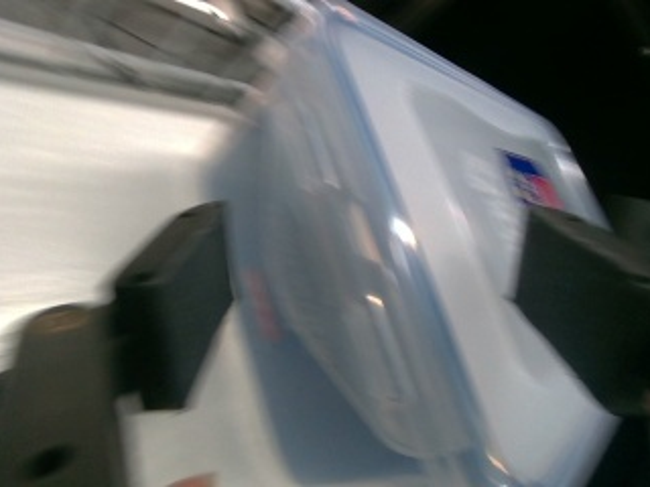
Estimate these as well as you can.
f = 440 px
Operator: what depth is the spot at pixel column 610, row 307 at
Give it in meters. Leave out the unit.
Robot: 0.086
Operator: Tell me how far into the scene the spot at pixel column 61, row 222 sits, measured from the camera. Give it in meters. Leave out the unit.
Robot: 0.296
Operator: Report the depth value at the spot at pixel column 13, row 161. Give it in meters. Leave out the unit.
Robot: 0.291
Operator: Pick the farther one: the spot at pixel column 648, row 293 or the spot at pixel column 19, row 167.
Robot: spot at pixel column 19, row 167
